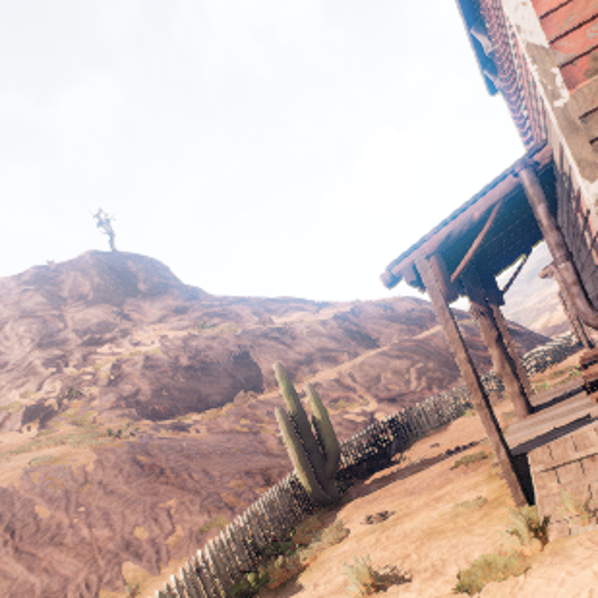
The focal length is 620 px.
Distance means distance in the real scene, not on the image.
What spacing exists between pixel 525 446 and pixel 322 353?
81.3 ft

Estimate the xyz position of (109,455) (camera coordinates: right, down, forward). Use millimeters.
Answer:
(-5239, 4482, 17204)

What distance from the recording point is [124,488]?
609 inches

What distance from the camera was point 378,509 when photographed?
35.1 feet

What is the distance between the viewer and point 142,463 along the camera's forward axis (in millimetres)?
16863

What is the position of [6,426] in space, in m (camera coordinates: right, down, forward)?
(-11.78, 5.40, 25.61)

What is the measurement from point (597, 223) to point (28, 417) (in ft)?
84.7

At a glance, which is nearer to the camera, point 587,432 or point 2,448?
point 587,432

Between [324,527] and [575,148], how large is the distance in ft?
27.6

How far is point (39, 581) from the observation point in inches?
497

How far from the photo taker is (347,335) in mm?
33689

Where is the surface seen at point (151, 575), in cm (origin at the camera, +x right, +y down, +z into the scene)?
(-301, 574, 1224)

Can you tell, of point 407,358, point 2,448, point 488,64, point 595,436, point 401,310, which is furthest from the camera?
point 401,310

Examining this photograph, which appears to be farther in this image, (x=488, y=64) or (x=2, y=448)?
(x=2, y=448)

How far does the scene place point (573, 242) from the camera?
9866 millimetres

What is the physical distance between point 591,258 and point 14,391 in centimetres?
2858

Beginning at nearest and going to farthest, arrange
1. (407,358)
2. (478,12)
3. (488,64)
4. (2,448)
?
(478,12) → (488,64) → (2,448) → (407,358)

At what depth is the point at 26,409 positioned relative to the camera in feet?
89.0

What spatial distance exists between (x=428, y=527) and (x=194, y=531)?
23.5 feet

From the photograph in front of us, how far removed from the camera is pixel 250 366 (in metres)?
31.7

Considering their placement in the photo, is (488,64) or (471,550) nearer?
(471,550)

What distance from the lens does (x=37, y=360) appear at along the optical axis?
111 feet

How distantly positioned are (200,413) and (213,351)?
17.3 ft
